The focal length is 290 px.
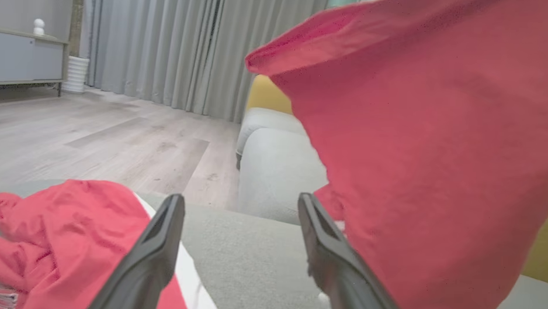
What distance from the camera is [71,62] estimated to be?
2.591 metres

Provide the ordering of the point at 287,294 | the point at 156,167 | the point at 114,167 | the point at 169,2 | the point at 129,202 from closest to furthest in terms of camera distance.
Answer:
1. the point at 287,294
2. the point at 129,202
3. the point at 114,167
4. the point at 156,167
5. the point at 169,2

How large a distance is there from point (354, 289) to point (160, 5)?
154.92 inches

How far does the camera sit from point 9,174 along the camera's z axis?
39.26 inches

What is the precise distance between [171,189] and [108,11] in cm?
303.4

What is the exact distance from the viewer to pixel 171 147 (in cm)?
192.8

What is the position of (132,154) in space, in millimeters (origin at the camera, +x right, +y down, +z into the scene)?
(-829, -5, 1600)

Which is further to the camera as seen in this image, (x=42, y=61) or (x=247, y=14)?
(x=247, y=14)

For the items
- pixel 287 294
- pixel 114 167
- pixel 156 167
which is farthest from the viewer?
pixel 156 167

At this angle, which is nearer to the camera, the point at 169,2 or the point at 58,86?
the point at 58,86

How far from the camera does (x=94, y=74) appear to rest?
11.002 ft

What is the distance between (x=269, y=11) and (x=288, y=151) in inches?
114.45

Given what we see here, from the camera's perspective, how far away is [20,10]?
216.4cm

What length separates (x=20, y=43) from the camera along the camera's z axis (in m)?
1.824

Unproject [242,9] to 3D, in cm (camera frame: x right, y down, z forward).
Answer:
(-37.1, -168.4, 345.5)

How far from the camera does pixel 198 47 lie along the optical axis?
3.478 m

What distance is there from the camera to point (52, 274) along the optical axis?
7.28 inches

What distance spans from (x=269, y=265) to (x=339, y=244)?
0.898 ft

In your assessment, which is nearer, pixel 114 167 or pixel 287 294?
pixel 287 294

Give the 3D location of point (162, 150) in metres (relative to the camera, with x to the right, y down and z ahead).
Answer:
(-0.729, -0.031, 1.820)

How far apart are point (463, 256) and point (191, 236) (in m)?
0.276

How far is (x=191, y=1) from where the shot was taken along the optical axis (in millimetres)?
3356

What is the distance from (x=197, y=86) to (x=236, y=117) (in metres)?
0.622
